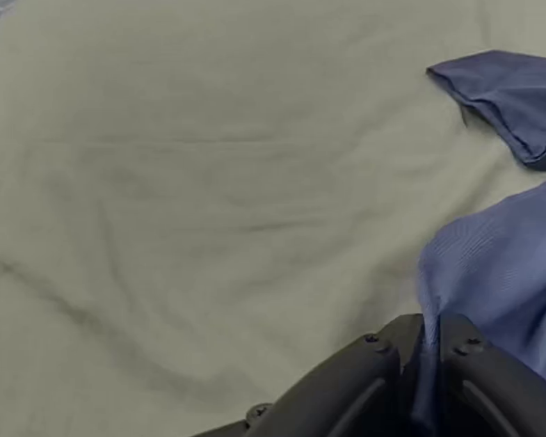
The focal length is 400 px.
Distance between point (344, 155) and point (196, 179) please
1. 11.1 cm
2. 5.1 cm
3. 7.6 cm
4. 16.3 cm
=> 1
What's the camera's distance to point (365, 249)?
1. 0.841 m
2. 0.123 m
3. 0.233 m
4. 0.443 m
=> 3
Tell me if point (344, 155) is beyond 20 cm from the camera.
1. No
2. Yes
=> 2
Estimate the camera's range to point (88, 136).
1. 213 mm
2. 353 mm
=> 2
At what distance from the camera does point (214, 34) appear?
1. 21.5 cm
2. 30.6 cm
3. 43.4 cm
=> 3
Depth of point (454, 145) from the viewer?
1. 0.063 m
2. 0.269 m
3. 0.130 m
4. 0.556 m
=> 2
